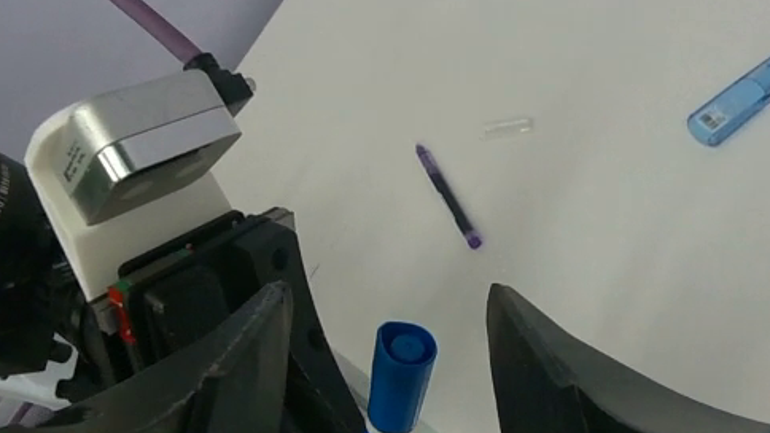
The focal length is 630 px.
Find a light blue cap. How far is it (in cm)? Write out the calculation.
Pixel: (406, 347)
Edge pixels: (372, 374), (426, 383)
Size in pixels = sqrt((426 - 372)^2 + (383 - 374)^2) = 55 px
Physical size: about 1.4 cm
Distance = focal length * physical size / size in pixels = 630 * 1.4 / 55 = 16.0 cm
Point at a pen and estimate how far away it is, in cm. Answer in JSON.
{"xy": [473, 236], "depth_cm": 47.4}
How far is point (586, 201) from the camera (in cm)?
44.5
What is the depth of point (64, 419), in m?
0.073
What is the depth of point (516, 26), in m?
0.542
